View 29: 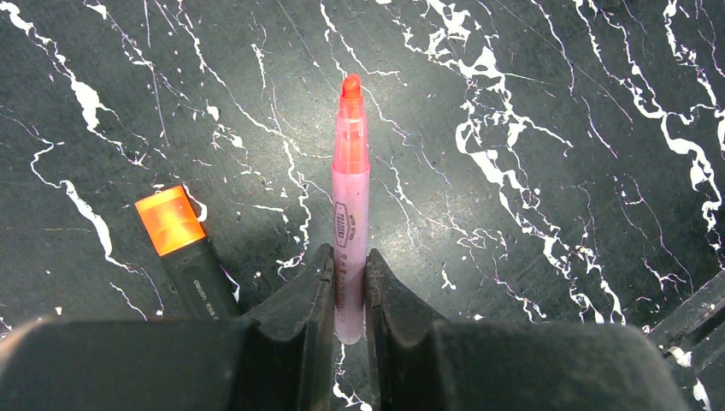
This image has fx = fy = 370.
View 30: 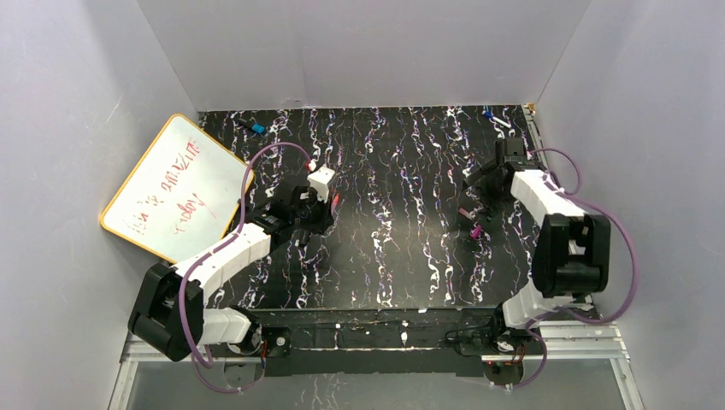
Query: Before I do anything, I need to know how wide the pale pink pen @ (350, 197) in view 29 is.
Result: 1.1cm
